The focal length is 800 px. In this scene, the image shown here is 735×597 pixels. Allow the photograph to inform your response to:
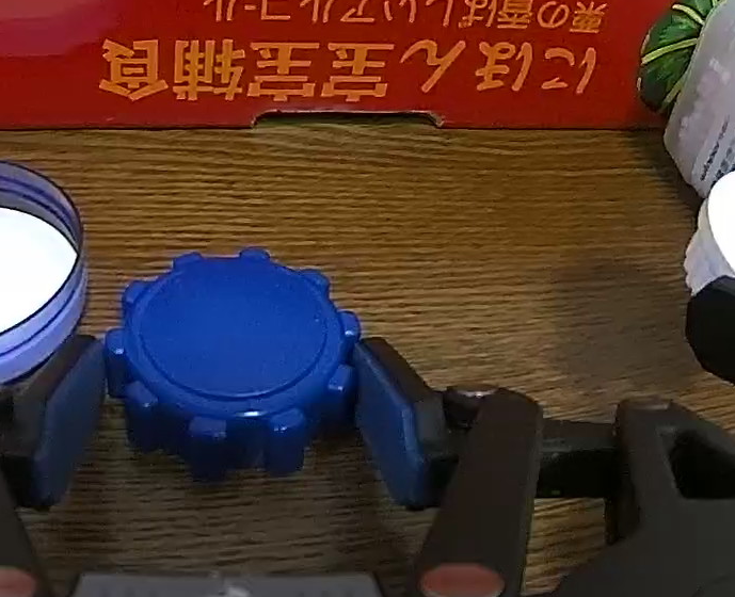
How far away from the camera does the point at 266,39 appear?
0.696 feet

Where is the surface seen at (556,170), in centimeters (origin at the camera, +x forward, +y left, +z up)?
(24.4, -6.0, 3.8)

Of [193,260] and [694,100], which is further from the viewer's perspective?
[694,100]

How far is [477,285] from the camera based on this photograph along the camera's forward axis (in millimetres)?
205

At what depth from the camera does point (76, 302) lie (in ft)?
0.56

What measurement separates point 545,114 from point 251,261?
0.13 metres

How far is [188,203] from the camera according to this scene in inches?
8.33

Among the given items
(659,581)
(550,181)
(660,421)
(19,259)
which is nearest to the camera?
(659,581)

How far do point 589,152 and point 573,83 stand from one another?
0.02m

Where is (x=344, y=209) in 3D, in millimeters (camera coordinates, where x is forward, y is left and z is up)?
(218, 6, 24)

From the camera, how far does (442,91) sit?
23.7 cm

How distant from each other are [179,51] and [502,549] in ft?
0.58

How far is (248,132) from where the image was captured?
0.779 feet

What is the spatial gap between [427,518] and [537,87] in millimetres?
145

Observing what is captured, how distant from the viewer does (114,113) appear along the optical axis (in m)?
0.22

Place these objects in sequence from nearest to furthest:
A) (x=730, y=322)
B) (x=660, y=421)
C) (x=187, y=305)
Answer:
1. (x=660, y=421)
2. (x=730, y=322)
3. (x=187, y=305)

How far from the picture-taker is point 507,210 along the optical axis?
22.7 centimetres

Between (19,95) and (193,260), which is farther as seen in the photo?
(19,95)

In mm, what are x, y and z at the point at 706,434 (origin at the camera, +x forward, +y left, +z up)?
(95, -44, -19)

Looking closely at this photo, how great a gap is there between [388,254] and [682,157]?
4.18 inches

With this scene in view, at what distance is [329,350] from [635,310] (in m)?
0.10

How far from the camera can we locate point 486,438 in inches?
3.89

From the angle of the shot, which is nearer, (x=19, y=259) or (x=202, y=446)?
(x=202, y=446)
